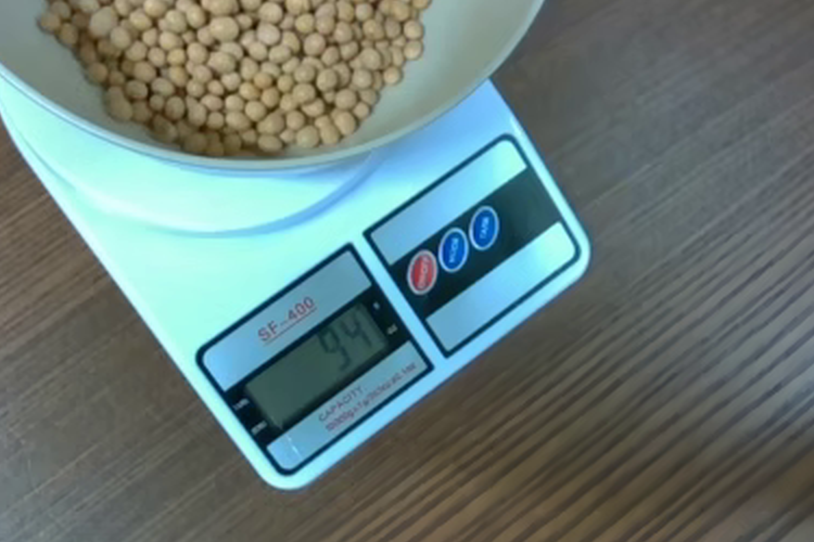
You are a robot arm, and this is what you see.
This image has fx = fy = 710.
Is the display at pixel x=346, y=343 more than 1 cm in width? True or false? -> true
